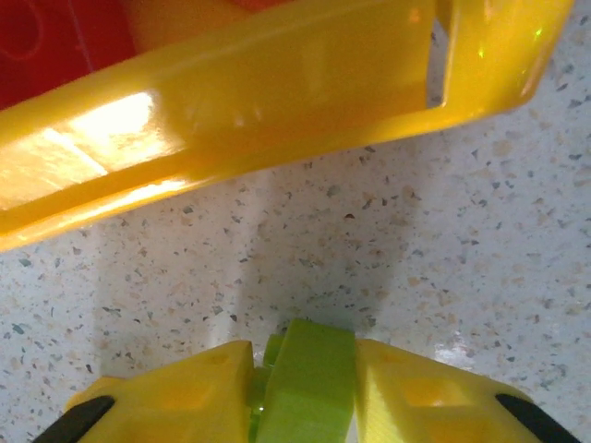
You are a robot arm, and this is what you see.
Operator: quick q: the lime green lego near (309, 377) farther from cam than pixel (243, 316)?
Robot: No.
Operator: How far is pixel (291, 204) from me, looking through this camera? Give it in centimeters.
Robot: Close to 10.0 centimeters.
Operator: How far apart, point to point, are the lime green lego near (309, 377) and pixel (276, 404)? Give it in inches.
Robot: They're about 0.4 inches apart.
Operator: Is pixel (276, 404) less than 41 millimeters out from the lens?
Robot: No.
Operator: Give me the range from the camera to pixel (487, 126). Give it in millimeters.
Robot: 87 millimeters, roughly.
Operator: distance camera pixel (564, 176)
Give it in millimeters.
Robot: Looks like 86 millimeters.
